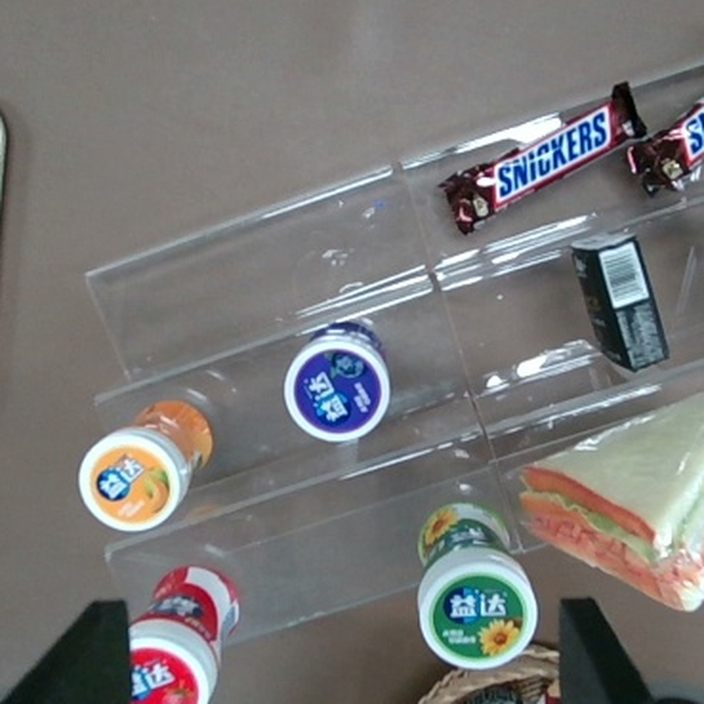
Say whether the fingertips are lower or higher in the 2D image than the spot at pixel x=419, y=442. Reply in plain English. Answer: In the 2D image, the fingertips appear lower than the spot at pixel x=419, y=442.
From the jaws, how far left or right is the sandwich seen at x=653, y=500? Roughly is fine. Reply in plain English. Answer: The left/right gap between the gripper fingers and the sandwich seen at x=653, y=500 measures 5 inches right.
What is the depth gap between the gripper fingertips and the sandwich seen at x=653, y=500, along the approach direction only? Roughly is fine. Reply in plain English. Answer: Looking down the gripper's axis, the fingertips are behind the sandwich seen at x=653, y=500 by 7 inches.
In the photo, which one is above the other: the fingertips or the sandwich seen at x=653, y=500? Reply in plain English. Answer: The sandwich seen at x=653, y=500 appears above the fingertips in the photo.
